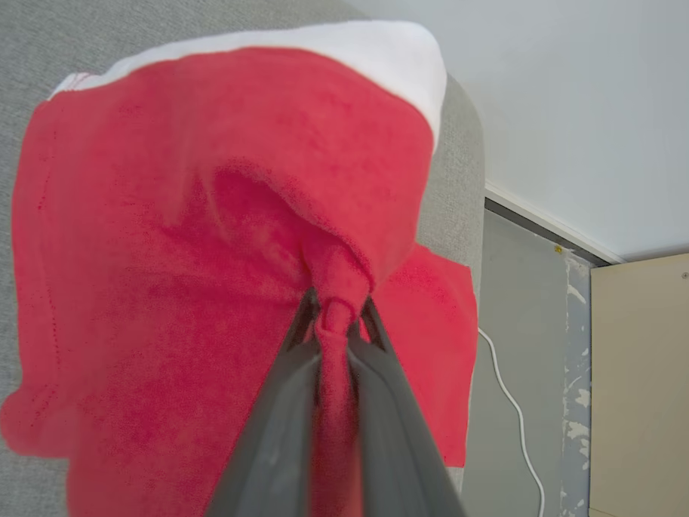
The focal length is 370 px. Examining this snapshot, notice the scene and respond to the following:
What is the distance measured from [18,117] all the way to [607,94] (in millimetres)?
623

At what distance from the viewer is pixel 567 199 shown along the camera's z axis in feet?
2.355

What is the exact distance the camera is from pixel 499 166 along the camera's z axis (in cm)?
66.7

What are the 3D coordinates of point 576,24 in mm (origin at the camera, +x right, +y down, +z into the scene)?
(265, -267, 421)

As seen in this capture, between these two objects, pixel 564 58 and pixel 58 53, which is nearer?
pixel 58 53

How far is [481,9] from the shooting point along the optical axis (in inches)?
16.86

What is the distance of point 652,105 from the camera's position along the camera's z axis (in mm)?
492

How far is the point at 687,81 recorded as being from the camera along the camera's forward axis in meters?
0.450

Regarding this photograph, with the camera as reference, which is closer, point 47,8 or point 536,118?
point 47,8

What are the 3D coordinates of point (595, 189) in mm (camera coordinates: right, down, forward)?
(465, -129, 673)

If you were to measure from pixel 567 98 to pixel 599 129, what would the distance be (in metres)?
0.086

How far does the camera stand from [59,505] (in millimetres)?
155

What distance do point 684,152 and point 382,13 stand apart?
508mm

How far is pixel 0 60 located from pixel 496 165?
663 millimetres

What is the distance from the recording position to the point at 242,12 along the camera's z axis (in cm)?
26.4

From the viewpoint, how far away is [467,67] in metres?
0.501

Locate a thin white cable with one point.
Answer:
(509, 395)

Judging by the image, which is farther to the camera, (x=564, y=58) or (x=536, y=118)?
(x=536, y=118)
